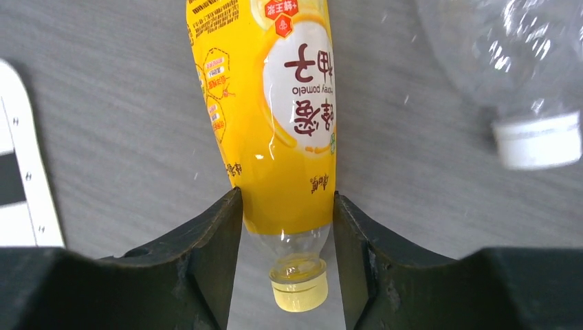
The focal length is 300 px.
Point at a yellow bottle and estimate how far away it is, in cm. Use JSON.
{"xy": [262, 39], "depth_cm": 12.2}
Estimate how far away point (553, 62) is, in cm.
12.1
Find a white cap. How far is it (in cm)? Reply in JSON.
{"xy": [539, 142], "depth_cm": 13.0}
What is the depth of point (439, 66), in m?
0.169
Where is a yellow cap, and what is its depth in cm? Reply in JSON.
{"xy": [300, 297], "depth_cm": 14.7}
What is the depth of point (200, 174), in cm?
18.7
